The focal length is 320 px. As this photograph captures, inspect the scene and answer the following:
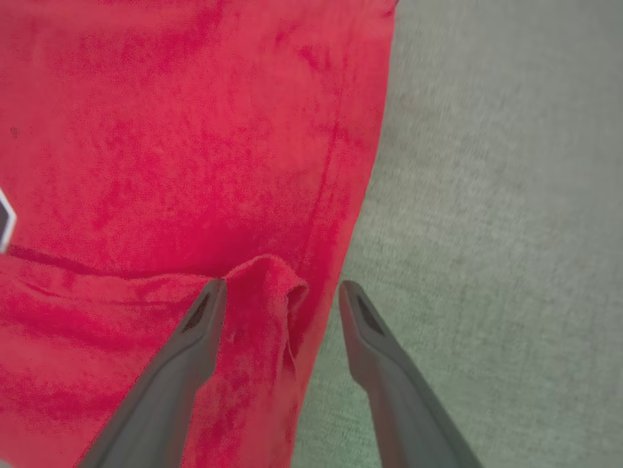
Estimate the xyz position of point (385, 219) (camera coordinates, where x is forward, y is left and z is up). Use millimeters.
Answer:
(137, -31, 6)

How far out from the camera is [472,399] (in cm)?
12.7

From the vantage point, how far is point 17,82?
0.130 metres

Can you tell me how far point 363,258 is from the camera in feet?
0.435

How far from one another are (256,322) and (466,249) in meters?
0.090

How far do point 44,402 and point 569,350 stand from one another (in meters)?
0.208

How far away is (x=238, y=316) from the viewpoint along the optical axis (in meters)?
0.121

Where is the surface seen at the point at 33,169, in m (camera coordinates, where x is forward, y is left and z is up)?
(0.125, 0.121, 0.028)

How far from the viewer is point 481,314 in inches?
5.23

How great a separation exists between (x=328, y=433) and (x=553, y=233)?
0.407 ft

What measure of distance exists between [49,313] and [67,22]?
0.440 feet

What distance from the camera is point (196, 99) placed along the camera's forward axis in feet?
0.446

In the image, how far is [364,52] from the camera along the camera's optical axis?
146 mm

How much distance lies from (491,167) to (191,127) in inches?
5.20

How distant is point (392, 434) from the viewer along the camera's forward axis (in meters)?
0.066

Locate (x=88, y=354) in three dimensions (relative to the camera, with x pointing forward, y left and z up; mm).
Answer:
(115, 87, -47)

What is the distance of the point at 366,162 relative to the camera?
137mm

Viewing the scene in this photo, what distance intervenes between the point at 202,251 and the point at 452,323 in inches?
4.08
